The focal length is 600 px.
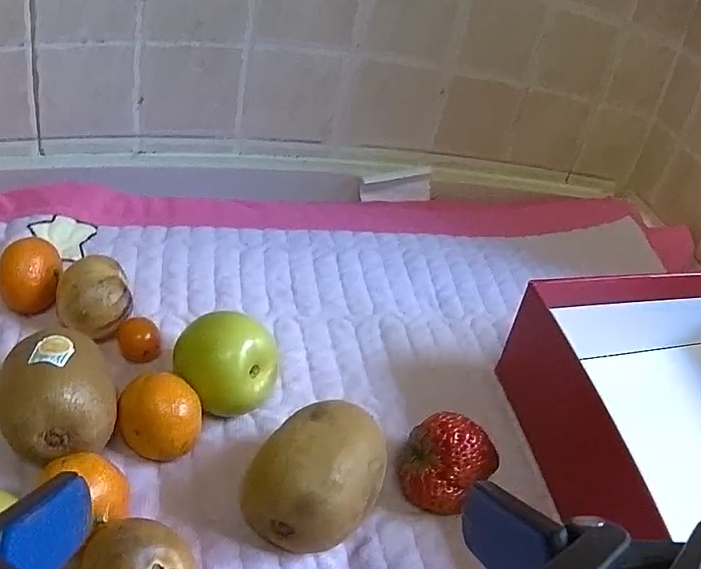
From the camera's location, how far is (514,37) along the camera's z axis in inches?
16.46

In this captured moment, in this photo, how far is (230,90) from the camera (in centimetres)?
39.9

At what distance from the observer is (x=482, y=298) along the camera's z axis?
1.253 ft

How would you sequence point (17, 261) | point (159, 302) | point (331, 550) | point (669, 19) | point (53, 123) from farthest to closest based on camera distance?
point (669, 19) → point (53, 123) → point (159, 302) → point (17, 261) → point (331, 550)

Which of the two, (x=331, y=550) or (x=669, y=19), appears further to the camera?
(x=669, y=19)

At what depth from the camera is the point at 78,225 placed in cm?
34.8

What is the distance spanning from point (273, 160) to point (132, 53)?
5.24 inches

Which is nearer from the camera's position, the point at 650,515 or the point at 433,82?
the point at 650,515

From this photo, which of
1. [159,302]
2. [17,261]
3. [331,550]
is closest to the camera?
[331,550]

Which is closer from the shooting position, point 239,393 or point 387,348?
point 239,393

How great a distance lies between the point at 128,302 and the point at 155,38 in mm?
193

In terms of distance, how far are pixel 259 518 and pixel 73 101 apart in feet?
1.03

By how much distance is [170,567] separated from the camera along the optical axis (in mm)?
178

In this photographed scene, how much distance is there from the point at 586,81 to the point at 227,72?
0.968ft

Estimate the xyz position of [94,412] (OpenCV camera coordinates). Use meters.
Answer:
(-0.101, 0.051, 0.215)

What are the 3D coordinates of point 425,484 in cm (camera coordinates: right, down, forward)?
(3.3, 8.5, 24.2)

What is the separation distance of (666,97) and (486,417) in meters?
0.37

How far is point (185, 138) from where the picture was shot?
1.361ft

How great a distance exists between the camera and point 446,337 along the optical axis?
34.8 centimetres

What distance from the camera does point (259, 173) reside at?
429 millimetres

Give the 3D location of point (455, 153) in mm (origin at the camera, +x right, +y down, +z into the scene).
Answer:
(89, -109, 478)

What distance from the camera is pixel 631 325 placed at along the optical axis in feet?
1.11
